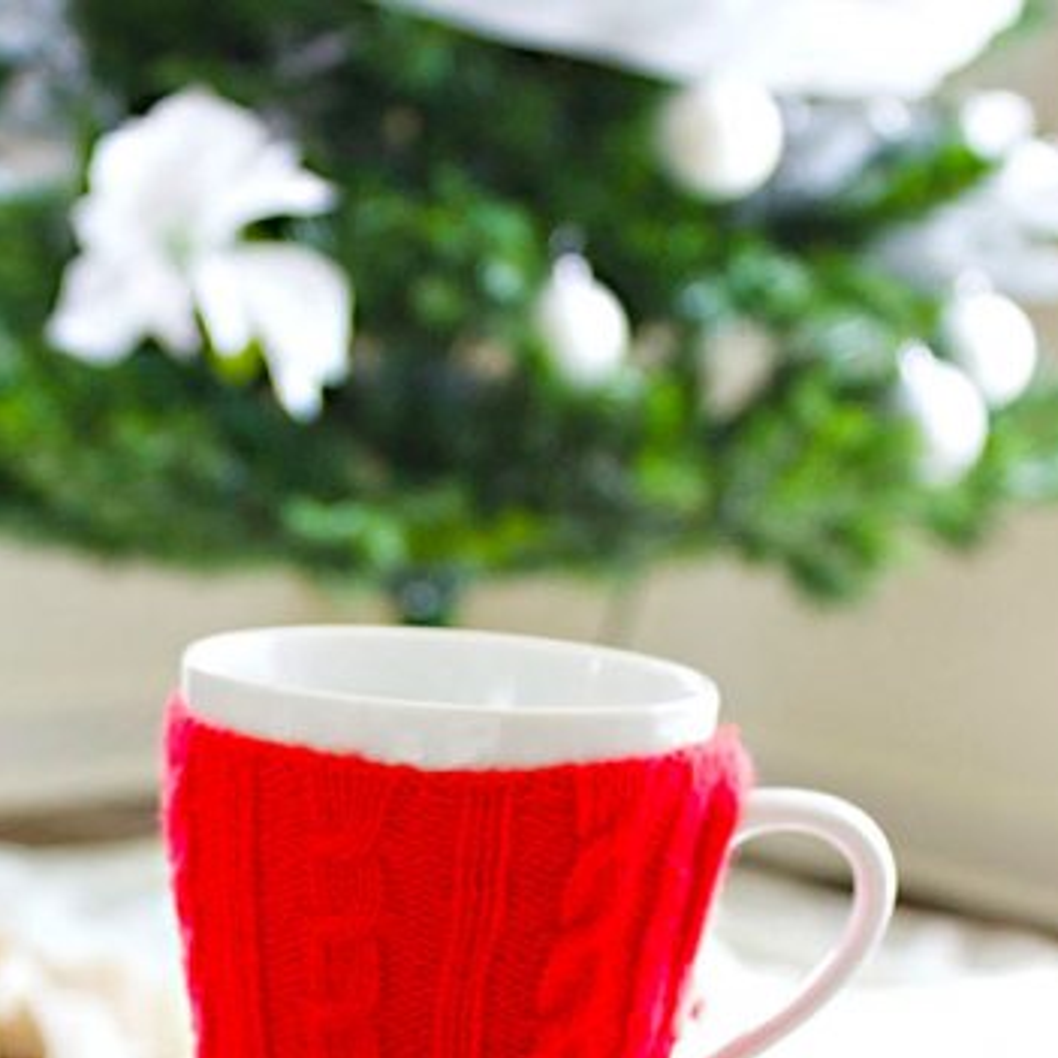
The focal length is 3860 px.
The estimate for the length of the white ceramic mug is 12.3 centimetres.
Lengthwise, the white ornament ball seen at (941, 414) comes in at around 5.9 centimetres.
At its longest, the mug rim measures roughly 8.8 centimetres.
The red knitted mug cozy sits 62.2 centimetres from the camera.
